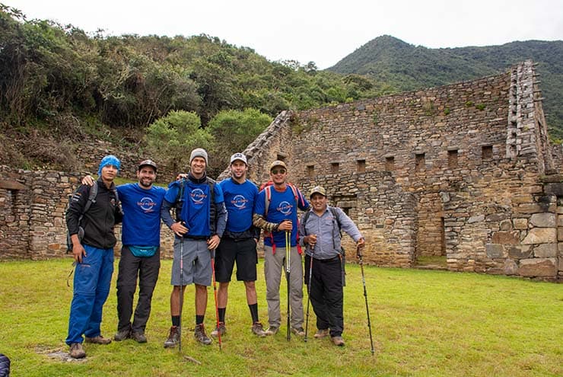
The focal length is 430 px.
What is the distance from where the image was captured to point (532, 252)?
993cm

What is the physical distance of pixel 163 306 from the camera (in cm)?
629

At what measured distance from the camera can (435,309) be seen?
6512 mm

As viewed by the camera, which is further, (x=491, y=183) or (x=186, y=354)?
(x=491, y=183)

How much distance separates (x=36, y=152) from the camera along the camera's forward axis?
17.7 meters

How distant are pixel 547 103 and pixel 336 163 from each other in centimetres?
3528

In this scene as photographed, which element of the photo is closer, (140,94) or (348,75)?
(140,94)

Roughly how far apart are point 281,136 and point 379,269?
1000 centimetres

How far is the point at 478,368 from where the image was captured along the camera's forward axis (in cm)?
406

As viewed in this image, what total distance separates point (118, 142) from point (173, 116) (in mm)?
3771

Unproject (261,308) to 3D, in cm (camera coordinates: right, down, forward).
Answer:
(-30, 180, 645)

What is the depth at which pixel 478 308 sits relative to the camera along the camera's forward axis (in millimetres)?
6672

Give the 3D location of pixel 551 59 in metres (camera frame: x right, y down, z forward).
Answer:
(38.22, -18.28, 60.84)

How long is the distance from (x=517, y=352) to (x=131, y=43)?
3830 cm

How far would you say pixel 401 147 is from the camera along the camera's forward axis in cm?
1791

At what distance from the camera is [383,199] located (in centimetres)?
1261

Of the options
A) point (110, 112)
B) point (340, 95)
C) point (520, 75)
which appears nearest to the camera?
point (520, 75)

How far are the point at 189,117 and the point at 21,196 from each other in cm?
1012

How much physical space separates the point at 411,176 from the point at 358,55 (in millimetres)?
67604

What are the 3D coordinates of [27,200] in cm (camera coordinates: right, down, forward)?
(-688, 33, 1164)

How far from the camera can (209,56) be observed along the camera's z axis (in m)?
39.9

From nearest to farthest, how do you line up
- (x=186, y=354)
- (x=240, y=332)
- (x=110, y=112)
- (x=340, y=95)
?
(x=186, y=354)
(x=240, y=332)
(x=110, y=112)
(x=340, y=95)

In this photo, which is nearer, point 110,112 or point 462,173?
point 462,173
